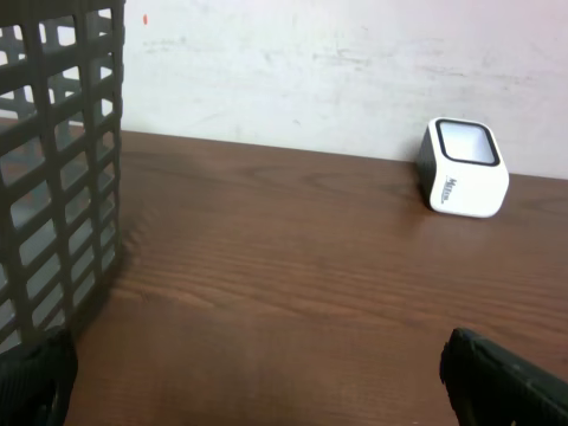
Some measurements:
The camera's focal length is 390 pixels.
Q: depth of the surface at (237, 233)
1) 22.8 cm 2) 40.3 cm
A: 2) 40.3 cm
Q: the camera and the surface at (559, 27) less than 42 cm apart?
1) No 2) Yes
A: 1) No
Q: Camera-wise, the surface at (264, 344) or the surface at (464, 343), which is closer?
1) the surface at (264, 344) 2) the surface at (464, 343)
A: 2) the surface at (464, 343)
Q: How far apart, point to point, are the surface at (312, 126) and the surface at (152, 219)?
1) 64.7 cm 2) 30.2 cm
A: 2) 30.2 cm
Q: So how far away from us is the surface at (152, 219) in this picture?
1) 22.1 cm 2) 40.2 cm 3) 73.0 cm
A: 2) 40.2 cm
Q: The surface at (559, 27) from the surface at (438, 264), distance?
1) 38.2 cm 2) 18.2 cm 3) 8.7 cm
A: 1) 38.2 cm
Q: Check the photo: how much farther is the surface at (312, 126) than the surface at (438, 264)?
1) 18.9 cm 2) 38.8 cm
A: 1) 18.9 cm
